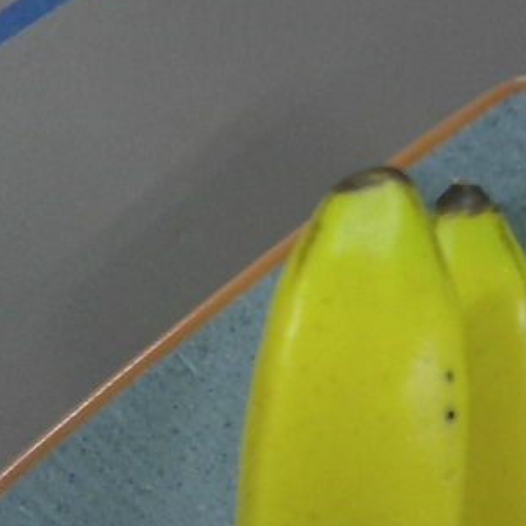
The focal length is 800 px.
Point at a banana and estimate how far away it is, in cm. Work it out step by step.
Position in the image: (350, 481)
Opposite edges: (247, 417), (468, 428)
Size in the image = sqrt((468 - 247)**2 + (428 - 417)**2) = 221 px
Physical size ~ 3.6 cm
Distance from the camera = focal length * physical size / size in the image = 800 * 3.6 / 221 = 13.0 cm
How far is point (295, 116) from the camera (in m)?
0.263
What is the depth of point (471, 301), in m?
0.177
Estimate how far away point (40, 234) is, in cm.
27.2
